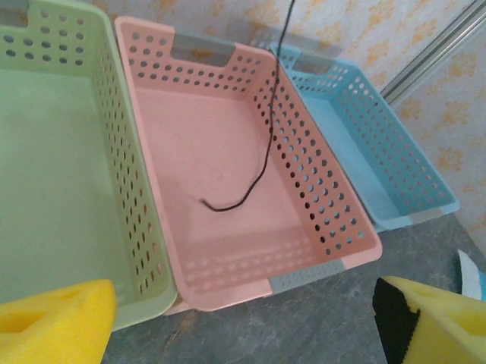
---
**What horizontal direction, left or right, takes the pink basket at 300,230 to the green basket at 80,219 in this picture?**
left

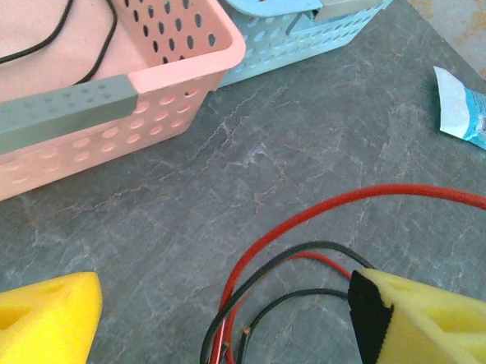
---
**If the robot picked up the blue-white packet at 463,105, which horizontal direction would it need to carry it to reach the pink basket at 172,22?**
left

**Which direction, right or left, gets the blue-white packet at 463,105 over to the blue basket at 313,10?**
left

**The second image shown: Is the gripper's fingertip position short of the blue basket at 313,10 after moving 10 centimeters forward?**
yes

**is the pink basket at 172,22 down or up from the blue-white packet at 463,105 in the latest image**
up

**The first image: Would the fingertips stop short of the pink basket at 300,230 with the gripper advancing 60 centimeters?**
no

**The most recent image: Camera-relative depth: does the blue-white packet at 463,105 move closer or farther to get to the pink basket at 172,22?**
closer

